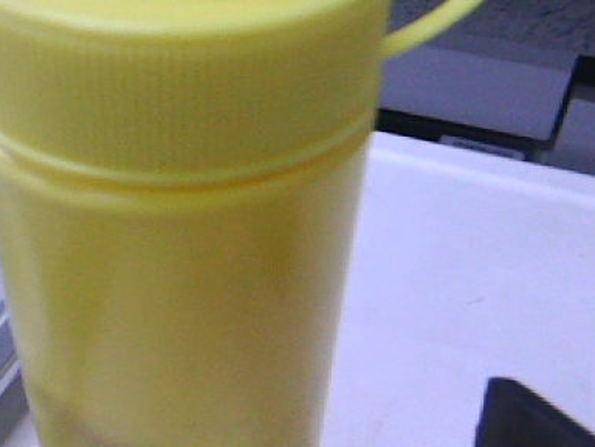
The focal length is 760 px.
- depth to the spot at (487,193): 346 millimetres
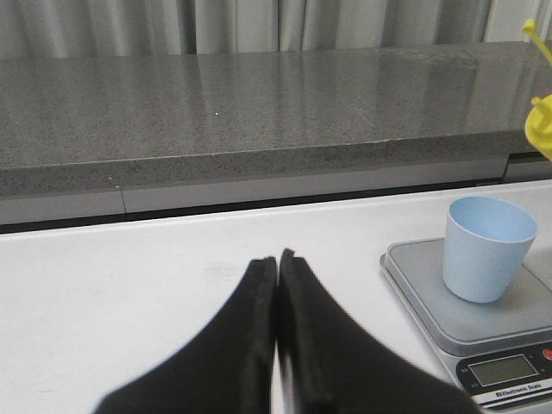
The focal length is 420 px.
- depth to the spot at (230,287): 481 millimetres
